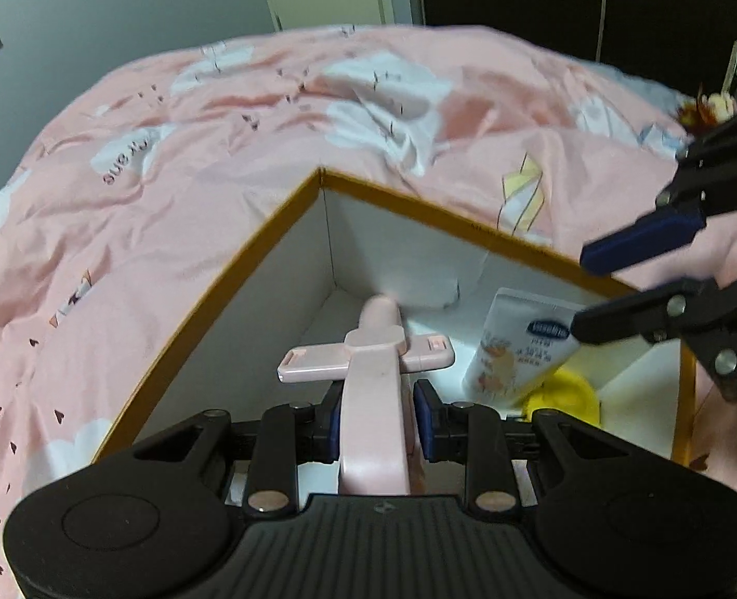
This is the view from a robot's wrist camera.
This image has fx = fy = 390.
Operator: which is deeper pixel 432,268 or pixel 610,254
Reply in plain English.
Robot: Pixel 432,268 sits farther back.
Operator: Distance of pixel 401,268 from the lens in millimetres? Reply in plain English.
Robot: The depth is 224 mm.
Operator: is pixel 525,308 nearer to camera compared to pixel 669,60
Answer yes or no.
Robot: Yes
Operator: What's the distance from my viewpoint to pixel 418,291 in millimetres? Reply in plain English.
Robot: 234 mm or so.
